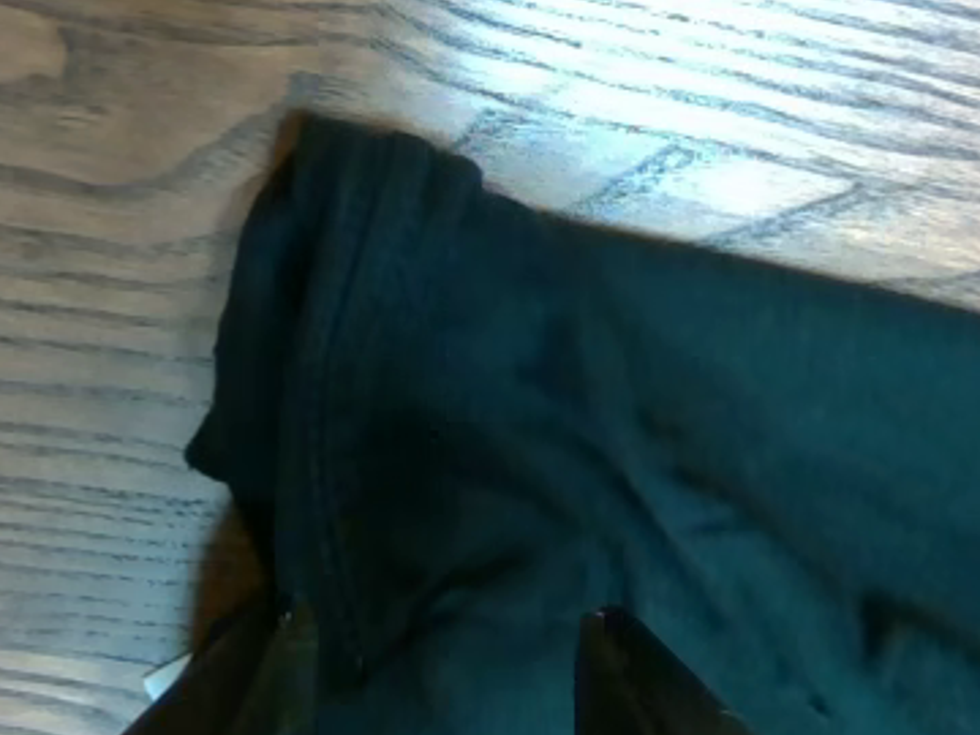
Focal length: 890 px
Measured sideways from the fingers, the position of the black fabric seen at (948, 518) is 10 centimetres right.
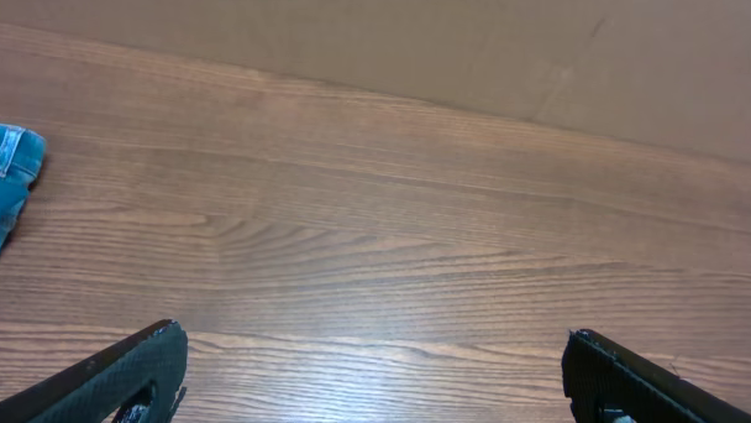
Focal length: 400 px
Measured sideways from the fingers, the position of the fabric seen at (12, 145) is 33 centimetres left.
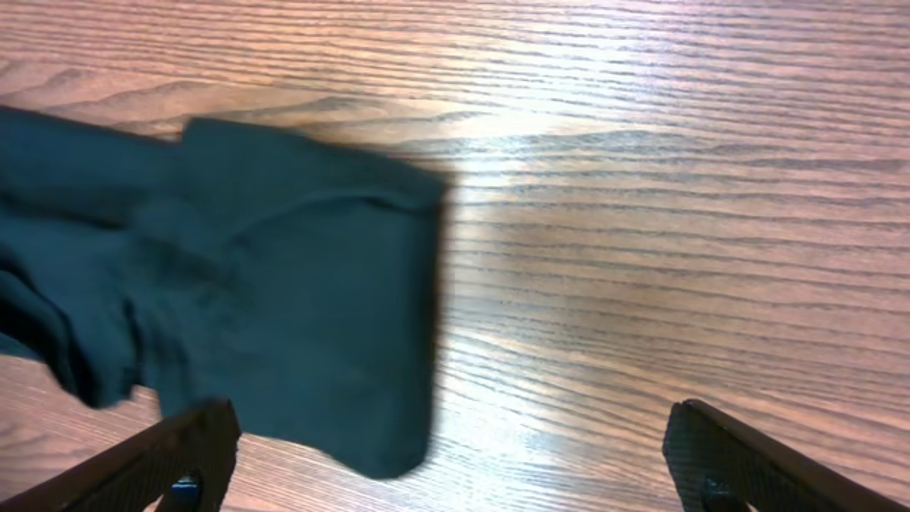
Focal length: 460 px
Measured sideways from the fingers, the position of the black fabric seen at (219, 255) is 15 centimetres left.
